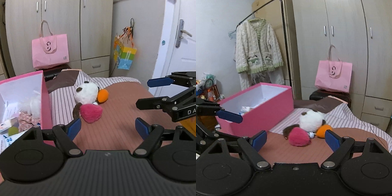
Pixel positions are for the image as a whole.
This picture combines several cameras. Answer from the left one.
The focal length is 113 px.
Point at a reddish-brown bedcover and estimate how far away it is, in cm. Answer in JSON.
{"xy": [120, 114], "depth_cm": 34.5}
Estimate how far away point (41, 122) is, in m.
0.165
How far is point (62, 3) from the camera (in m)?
0.675
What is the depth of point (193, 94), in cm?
11.7
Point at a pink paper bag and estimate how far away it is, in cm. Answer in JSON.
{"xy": [50, 51], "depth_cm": 78.0}
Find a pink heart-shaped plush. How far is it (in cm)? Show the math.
Location: (91, 112)
Opposite edges: (79, 113), (102, 113)
Apparent span = 102 - 79 = 23 px
True span ≈ 6.4 cm
Distance = focal length * true span / apparent span = 113 * 6.4 / 23 = 31.4 cm
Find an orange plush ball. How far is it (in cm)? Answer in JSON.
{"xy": [103, 95], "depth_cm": 36.9}
